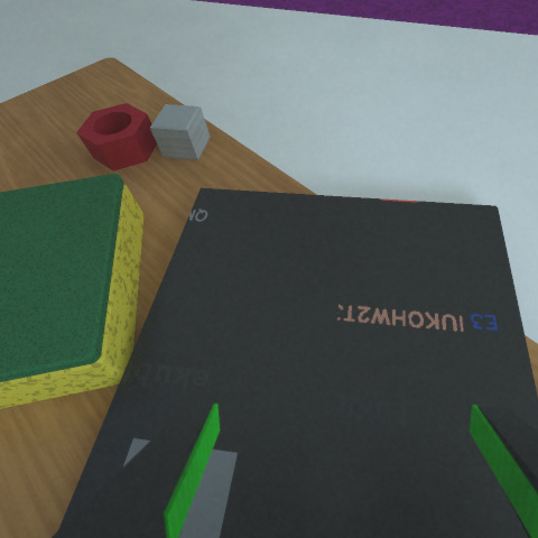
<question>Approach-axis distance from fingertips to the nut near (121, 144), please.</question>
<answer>Around 154 mm to go.</answer>
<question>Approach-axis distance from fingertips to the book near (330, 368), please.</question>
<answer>Around 50 mm to go.</answer>
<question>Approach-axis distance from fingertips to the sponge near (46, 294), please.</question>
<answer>Around 57 mm to go.</answer>
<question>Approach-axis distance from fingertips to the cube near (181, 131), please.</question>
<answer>Around 152 mm to go.</answer>
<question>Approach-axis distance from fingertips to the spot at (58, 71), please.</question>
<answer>Around 261 mm to go.</answer>
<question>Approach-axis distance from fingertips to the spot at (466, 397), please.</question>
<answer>Around 40 mm to go.</answer>
